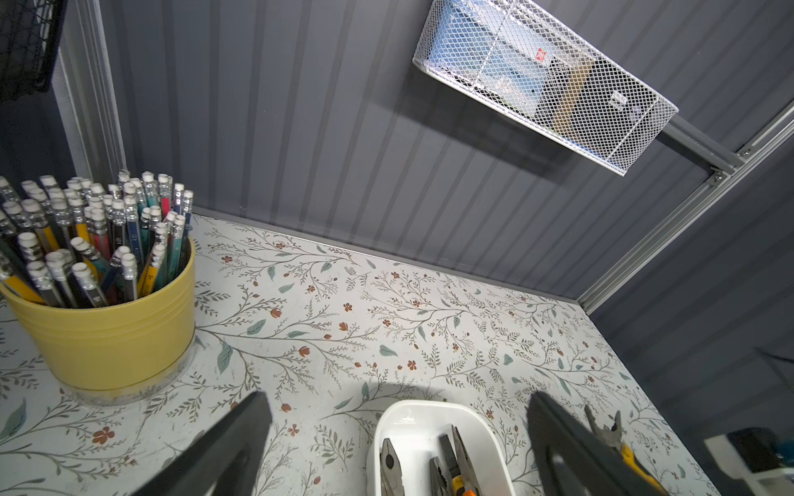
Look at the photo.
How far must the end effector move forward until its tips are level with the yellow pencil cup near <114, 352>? approximately 0.106 m
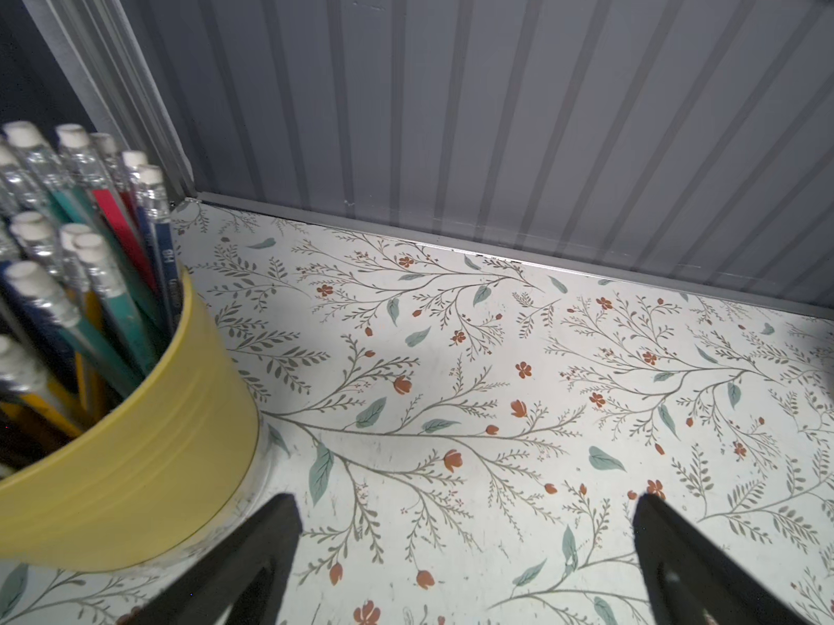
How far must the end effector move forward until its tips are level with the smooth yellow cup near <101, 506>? approximately 0.023 m
